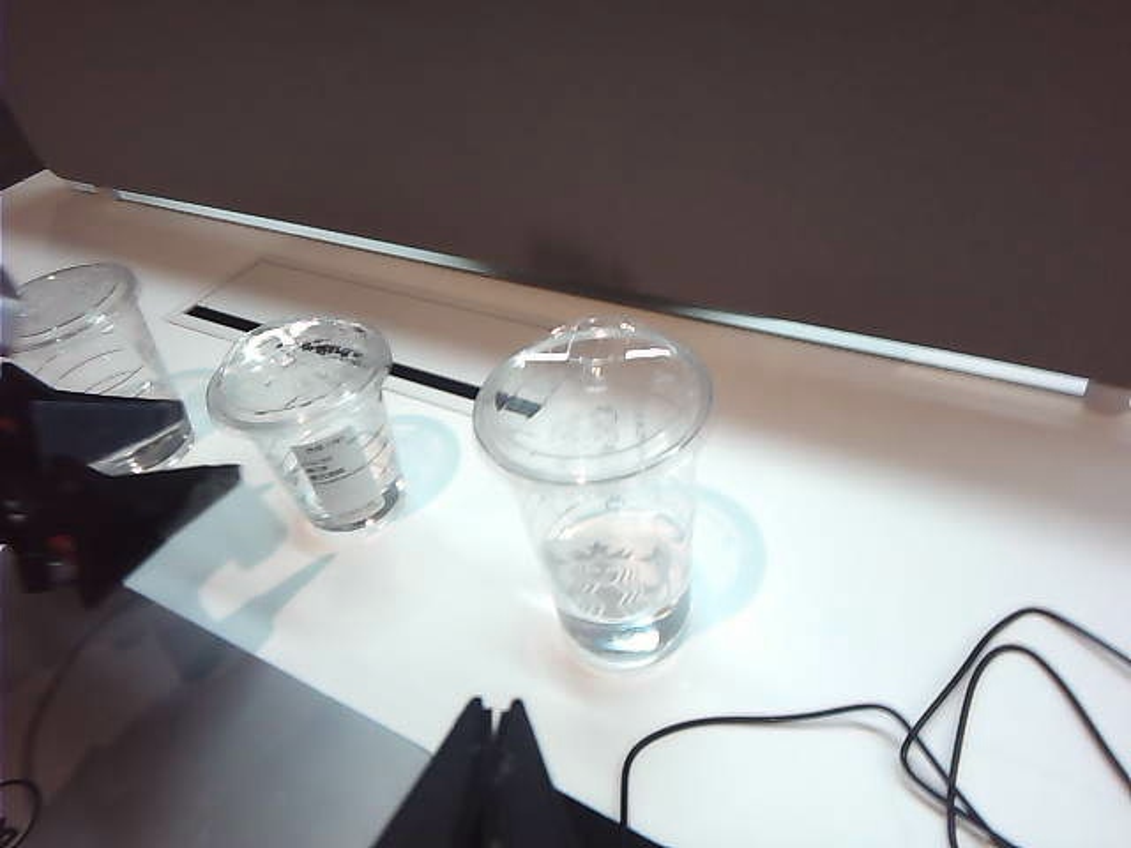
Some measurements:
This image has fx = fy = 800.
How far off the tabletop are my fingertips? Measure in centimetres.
about 25 centimetres
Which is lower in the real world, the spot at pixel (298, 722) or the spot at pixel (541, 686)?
the spot at pixel (541, 686)
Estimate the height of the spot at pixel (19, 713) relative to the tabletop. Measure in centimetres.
about 2 centimetres
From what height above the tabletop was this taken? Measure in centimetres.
about 34 centimetres
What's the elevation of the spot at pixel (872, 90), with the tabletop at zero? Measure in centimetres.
about 18 centimetres
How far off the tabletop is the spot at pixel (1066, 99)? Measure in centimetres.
about 18 centimetres
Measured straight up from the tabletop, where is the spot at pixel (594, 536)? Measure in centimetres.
about 11 centimetres
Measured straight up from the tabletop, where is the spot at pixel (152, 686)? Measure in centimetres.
about 2 centimetres
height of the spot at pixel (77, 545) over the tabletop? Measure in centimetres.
about 12 centimetres
